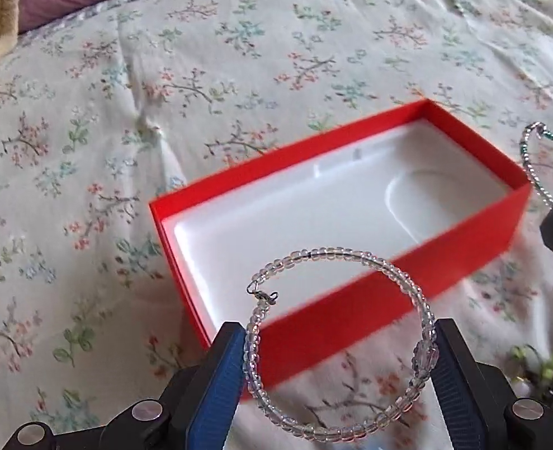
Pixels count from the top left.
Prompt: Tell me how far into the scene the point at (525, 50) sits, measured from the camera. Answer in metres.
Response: 0.350 m.

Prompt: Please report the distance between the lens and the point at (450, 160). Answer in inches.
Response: It's roughly 8.9 in from the lens.

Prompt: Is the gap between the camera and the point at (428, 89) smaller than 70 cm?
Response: Yep.

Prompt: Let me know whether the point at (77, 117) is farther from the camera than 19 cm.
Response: Yep.

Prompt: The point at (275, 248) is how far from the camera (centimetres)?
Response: I'd say 20.3 cm.

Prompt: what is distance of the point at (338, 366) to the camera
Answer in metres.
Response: Looks like 0.192 m.

